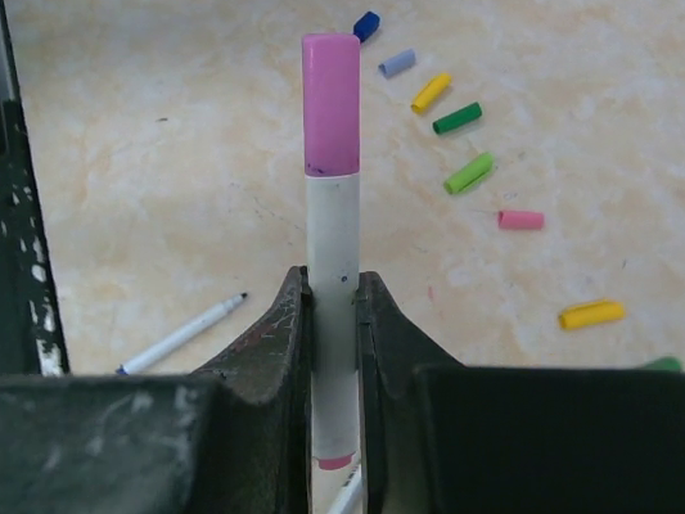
Q: How much is the width of the magenta plastic cap?
A: 1.2 cm
Q: Depth check: which is nearer the camera, the beige tabletop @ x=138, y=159 or the slim white plastic pen barrel?
A: The slim white plastic pen barrel
Q: I want to know how far the magenta plastic cap is from the camera.
A: 10.9 cm
